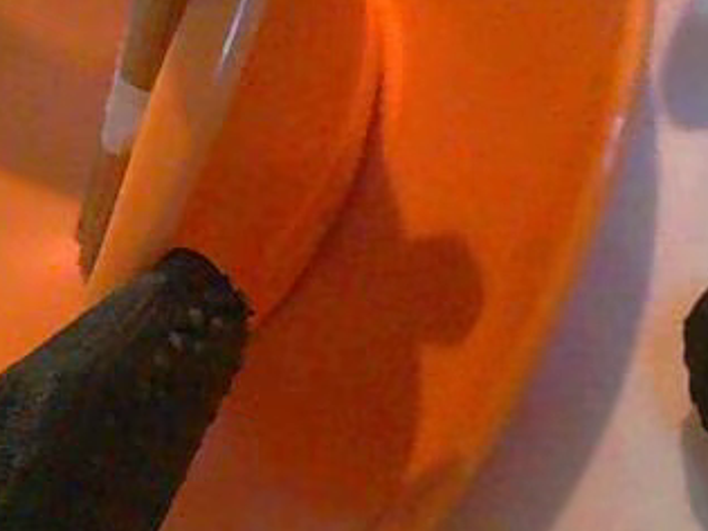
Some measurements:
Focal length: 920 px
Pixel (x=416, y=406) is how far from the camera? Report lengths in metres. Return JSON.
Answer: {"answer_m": 0.121}
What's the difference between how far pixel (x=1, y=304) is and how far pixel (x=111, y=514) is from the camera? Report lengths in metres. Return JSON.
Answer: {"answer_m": 0.145}
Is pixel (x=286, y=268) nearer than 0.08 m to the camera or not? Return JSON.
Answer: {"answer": false}
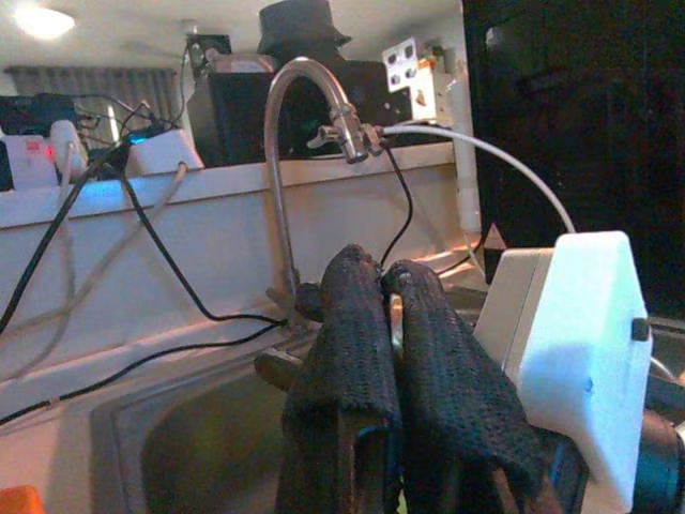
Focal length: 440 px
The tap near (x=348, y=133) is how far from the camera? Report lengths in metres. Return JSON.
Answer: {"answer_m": 0.404}
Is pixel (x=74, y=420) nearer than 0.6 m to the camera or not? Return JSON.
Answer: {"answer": true}
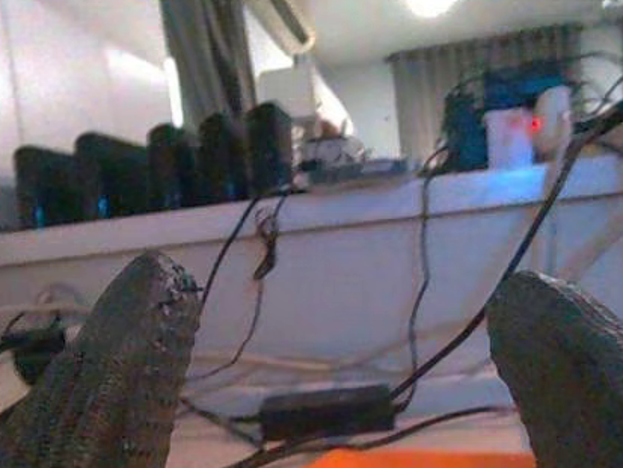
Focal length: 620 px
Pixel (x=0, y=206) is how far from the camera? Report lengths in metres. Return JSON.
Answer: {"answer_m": 0.767}
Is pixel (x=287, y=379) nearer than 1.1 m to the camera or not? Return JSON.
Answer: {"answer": true}
